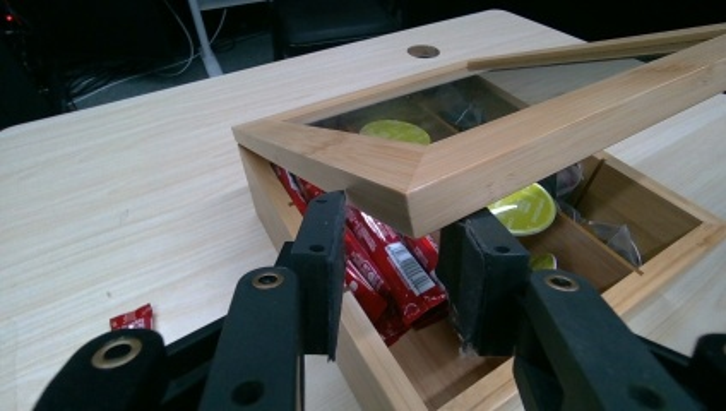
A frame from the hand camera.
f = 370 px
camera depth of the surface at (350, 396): 0.22 m
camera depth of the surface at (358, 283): 0.20 m
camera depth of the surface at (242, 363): 0.05 m
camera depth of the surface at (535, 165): 0.10 m
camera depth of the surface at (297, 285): 0.07 m
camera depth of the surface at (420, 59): 0.55 m
